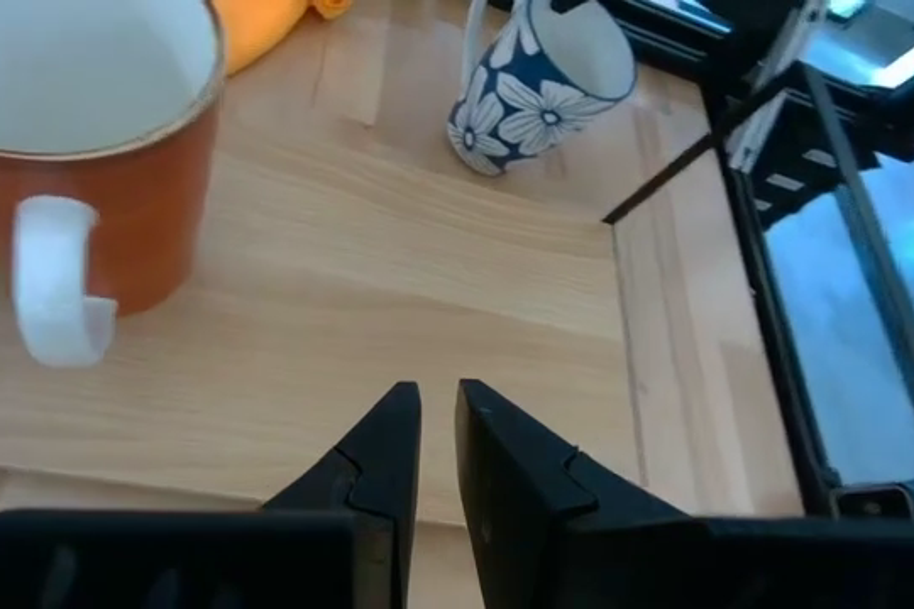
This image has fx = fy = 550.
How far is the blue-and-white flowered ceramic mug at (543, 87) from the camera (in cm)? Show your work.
Physical size ≈ 10.5 cm
Opposite edges: (462, 87), (632, 87)
Apparent size = 632 − 462 = 170 px
Depth = focal length × physical size ÷ apparent size = 550 × 10.5 ÷ 170 = 34.0 cm
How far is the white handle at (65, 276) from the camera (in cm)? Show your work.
Physical size ≈ 4.6 cm
Opposite edges: (65, 198), (65, 366)
Apparent size = 366 − 198 = 168 px
Depth = focal length × physical size ÷ apparent size = 550 × 4.6 ÷ 168 = 15.1 cm
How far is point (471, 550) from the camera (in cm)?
28.4
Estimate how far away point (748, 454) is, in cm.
37.6
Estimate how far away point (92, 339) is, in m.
0.155
